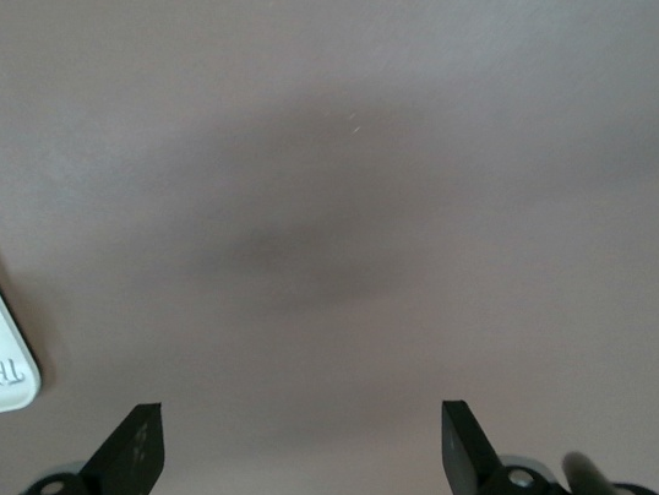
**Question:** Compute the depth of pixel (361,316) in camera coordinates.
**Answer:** 0.363 m

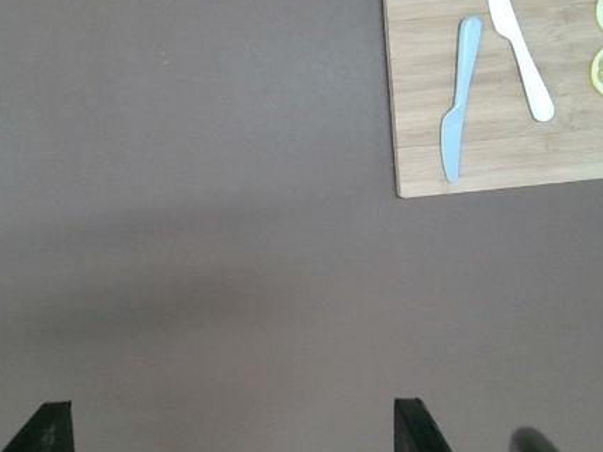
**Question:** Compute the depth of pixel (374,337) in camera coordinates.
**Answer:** 0.638 m

